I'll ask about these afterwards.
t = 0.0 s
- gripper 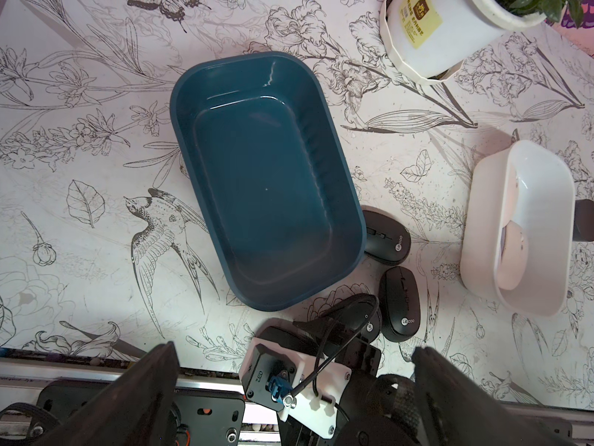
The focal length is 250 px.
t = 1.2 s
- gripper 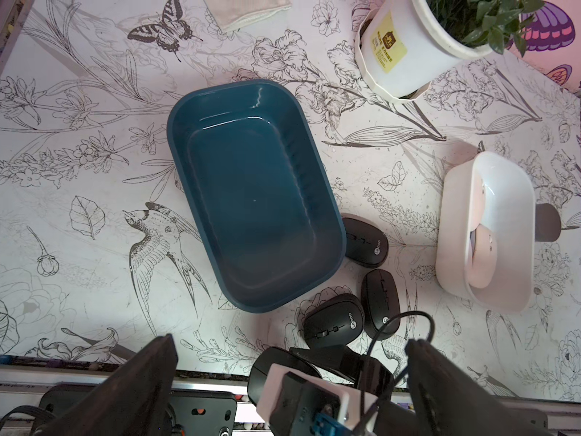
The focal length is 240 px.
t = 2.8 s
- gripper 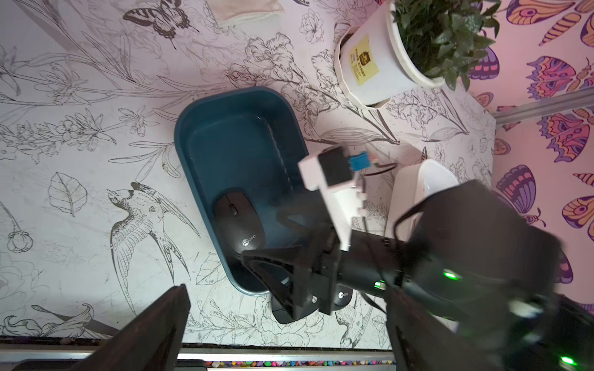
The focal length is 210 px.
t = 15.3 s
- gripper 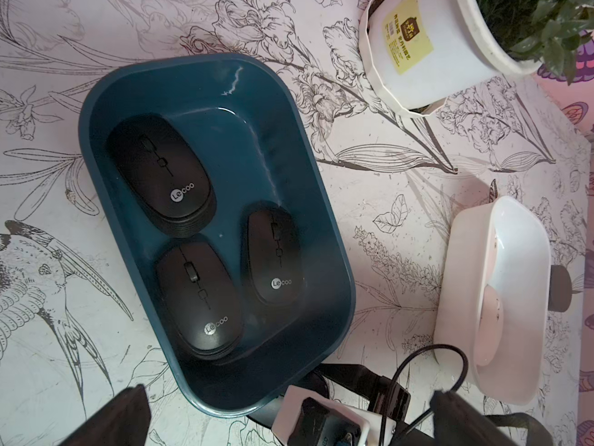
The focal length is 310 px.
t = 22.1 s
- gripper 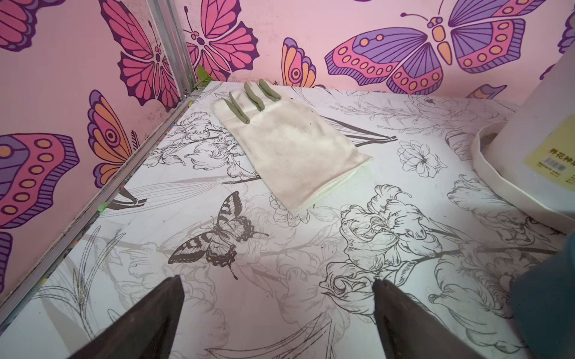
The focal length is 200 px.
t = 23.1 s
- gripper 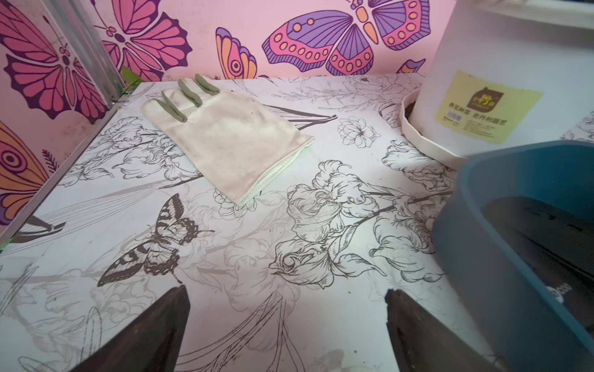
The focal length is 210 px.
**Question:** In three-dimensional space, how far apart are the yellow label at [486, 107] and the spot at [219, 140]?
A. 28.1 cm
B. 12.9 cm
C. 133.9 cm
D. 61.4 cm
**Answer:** A

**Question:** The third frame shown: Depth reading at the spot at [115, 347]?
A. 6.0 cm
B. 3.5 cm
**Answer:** A

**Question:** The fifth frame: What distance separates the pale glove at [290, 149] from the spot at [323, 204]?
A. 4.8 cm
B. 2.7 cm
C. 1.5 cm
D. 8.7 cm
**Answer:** D

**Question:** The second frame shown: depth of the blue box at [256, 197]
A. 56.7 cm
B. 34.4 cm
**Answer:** B

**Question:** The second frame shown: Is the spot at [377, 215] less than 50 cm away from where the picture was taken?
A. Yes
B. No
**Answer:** A

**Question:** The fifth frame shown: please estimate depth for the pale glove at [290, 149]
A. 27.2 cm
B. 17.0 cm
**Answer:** A

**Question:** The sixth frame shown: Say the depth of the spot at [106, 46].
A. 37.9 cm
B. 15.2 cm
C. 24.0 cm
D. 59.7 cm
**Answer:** A

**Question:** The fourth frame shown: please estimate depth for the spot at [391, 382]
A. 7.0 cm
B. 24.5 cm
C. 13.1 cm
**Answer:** B

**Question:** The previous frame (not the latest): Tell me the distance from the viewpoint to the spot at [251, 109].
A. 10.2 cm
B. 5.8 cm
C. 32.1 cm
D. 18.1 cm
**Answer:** C

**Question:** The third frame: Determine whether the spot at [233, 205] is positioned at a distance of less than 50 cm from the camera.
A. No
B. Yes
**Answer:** B

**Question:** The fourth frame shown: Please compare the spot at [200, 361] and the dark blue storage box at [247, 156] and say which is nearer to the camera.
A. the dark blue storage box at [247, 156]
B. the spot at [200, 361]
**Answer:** B

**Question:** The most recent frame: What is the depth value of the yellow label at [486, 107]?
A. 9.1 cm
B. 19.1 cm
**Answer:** B

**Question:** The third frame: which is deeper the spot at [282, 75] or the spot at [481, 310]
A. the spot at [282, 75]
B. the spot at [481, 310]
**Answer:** A

